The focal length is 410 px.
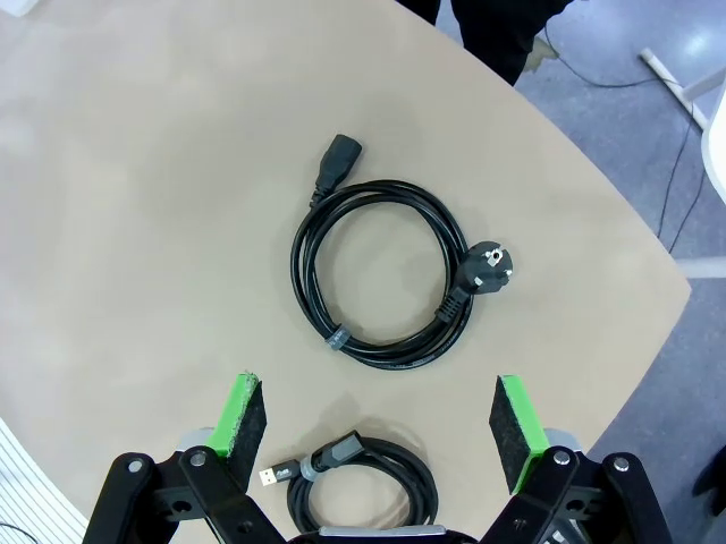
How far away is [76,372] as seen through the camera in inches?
12.34

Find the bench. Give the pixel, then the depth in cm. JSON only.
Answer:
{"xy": [137, 170], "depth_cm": 31.5}

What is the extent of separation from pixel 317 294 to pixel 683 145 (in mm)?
1689

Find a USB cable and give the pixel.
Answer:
(363, 482)

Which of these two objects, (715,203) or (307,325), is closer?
(307,325)

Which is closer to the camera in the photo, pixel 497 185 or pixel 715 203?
pixel 497 185

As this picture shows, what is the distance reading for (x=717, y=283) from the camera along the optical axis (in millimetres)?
1213

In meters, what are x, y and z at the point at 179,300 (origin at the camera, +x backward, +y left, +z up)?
(-0.315, 0.153, -0.016)

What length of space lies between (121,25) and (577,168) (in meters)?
0.47

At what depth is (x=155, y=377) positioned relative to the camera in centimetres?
31.4

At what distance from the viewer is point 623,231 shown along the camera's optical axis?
31.9 cm

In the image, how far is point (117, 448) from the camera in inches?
12.34

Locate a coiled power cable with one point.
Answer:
[380, 273]

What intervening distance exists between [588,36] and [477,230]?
150.1 cm

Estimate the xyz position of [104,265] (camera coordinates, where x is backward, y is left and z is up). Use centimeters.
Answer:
(-31.4, 23.1, 1.4)

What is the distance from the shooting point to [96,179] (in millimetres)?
315

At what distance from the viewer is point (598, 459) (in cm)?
119.6

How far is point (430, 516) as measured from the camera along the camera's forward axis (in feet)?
0.95

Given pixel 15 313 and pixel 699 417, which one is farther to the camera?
pixel 699 417

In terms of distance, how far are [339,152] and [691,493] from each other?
199.8 centimetres
